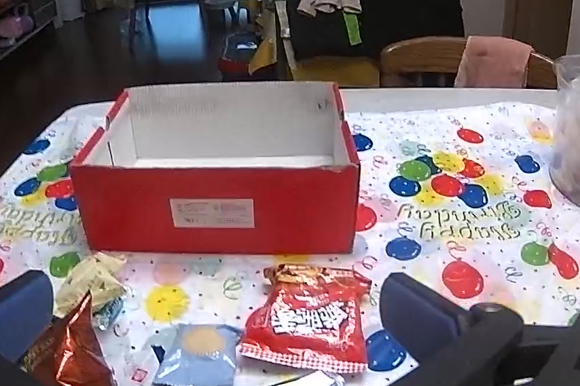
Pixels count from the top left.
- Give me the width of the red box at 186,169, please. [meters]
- 0.273 m
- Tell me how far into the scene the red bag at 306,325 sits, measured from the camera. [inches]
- 15.5 in
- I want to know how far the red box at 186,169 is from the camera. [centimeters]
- 46.4 cm
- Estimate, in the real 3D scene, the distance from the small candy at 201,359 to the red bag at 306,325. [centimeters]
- 9.0 cm
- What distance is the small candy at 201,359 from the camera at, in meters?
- 0.373 m
